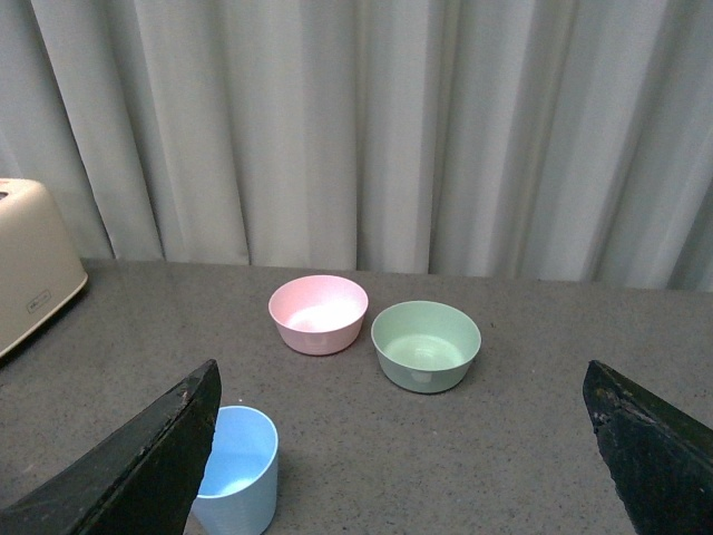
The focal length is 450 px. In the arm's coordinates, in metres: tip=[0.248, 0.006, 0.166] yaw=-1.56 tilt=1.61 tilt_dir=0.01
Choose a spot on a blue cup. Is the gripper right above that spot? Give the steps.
Blue cup: at (236, 501)
Spot straight below the gripper: below the image
Error right in the image ≈ -0.095 m
Error up in the image ≈ 0.111 m
Image right, in the arm's axes = (cos(yaw), sin(yaw)) = (cos(-1.56), sin(-1.56)) = (0.011, -1.000)
Image up, in the arm's axes = (-sin(yaw), cos(yaw)) = (1.000, 0.011)
Move = error right · image right + error up · image up = -0.095 · (0.011, -1.000) + 0.111 · (1.000, 0.011) = (0.110, 0.096) m
Target = tip + move = (0.248, 0.006) + (0.110, 0.096) = (0.358, 0.102) m
Distance to move = √(0.110² + 0.096²) = 0.146 m
Lined up (within 0.02 m)? 0.146 ≥ 0.02, so no
